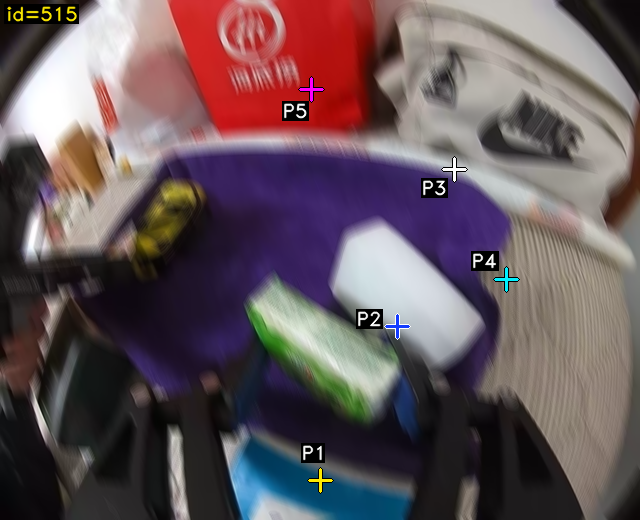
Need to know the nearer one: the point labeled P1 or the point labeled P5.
the point labeled P1
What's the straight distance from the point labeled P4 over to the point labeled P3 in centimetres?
approx. 10.4 cm
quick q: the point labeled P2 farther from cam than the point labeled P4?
no
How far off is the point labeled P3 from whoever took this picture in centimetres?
approx. 17.9 cm
